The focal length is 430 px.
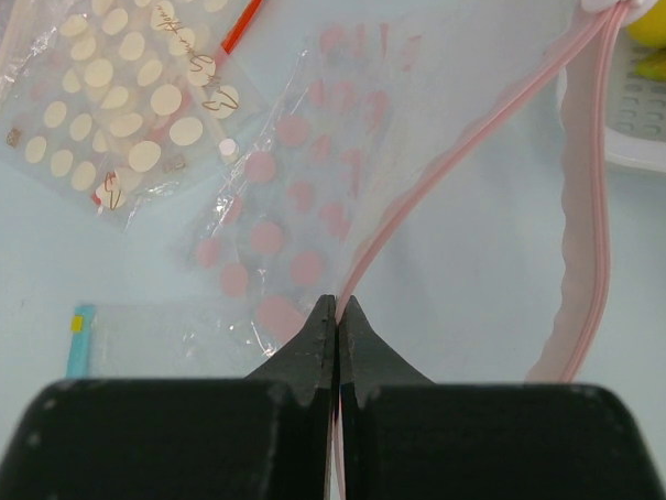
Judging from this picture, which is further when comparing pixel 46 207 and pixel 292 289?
pixel 46 207

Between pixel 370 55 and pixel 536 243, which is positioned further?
pixel 370 55

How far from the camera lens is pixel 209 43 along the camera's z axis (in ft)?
1.265

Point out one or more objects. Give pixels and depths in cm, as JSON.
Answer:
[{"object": "cream-disc bag", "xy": [119, 108], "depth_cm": 40.1}, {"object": "zipper", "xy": [449, 163], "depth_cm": 29.7}, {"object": "zip-top bag", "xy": [295, 196], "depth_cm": 34.0}, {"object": "bench", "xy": [482, 317], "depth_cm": 28.7}]

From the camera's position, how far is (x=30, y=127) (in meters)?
0.456

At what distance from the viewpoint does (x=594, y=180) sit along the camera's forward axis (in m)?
0.265

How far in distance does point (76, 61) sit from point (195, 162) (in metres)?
0.191

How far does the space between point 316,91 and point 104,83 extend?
21.6cm

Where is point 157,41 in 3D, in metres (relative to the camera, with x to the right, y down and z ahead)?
(-0.162, -0.193, 0.401)

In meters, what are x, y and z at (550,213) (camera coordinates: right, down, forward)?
(0.147, -0.025, 0.287)

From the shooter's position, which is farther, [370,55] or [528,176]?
[370,55]

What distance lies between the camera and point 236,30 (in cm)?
38.3

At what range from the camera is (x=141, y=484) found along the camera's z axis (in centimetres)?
3.1

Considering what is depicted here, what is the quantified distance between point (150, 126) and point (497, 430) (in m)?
0.412

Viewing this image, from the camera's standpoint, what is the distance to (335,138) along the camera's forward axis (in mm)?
336

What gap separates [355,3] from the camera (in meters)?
0.361

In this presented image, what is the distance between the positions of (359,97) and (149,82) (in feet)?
0.655

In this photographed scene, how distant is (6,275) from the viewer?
430mm
